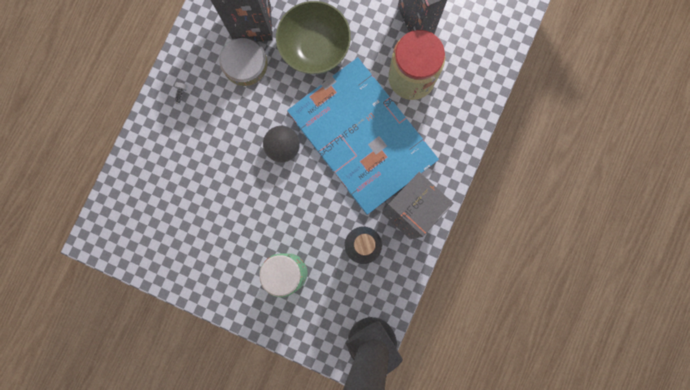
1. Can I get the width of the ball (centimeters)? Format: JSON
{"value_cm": 6.4}
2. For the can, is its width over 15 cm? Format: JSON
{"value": false}
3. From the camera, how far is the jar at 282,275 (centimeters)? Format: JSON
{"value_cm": 92.9}
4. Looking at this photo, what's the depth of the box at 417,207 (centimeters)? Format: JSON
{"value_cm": 87.3}
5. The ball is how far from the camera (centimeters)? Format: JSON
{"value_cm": 101.5}
